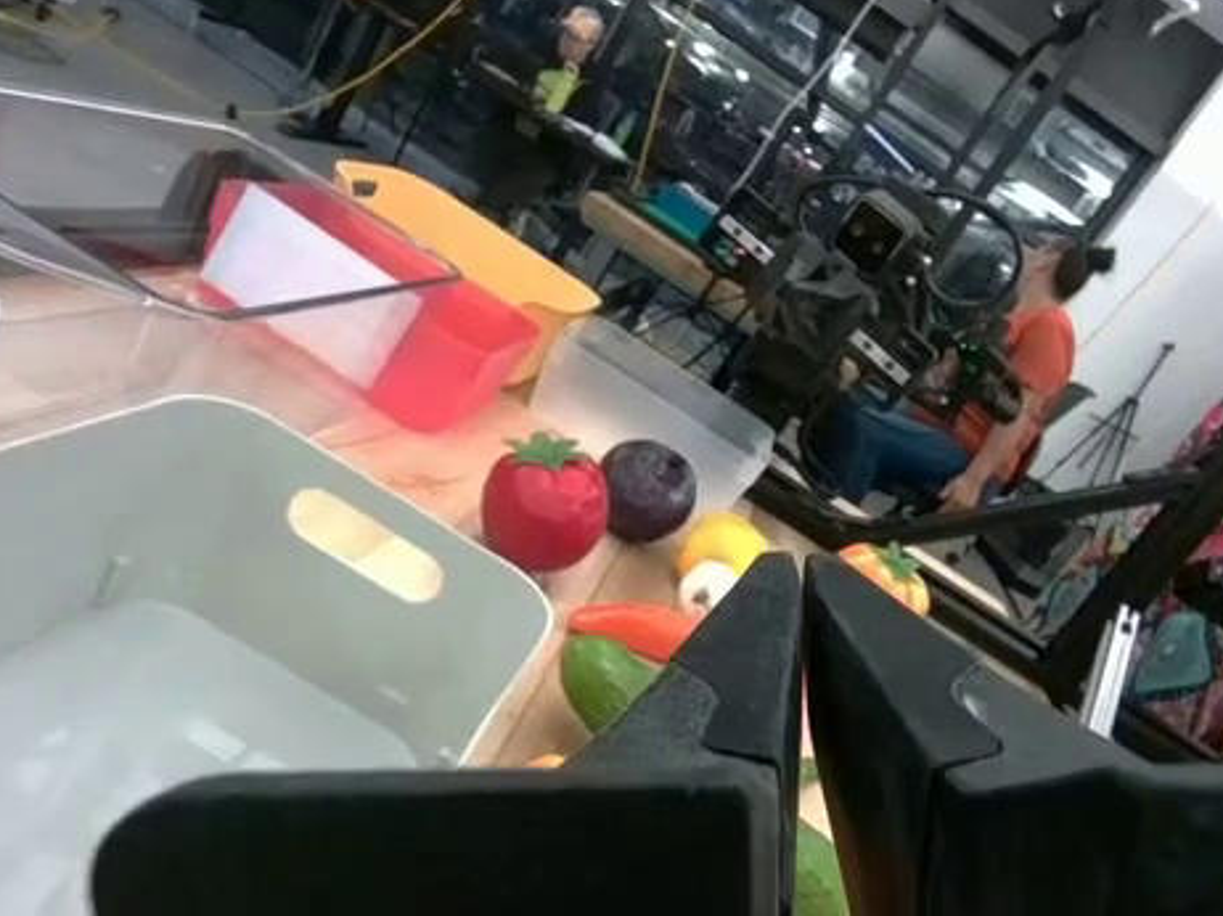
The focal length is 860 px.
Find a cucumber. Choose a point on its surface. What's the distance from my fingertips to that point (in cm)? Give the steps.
Where the fingertips would meet: pixel (799, 598), depth ≈ 11.0 cm
Cucumber: pixel (610, 676), depth ≈ 34.9 cm
Forward = object depth - fingertip depth = 34.9 - 11.0 = 23.9 cm
Right of the fingertips ≈ -5.5 cm
Down from the fingertips ≈ 7.4 cm
Distance = √(forward² + right² + down²) = √(23.9² + (-5.5)² + 7.4²) = 25.6 cm
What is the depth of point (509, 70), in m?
4.100
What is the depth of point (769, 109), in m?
4.171
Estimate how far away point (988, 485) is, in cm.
227.0
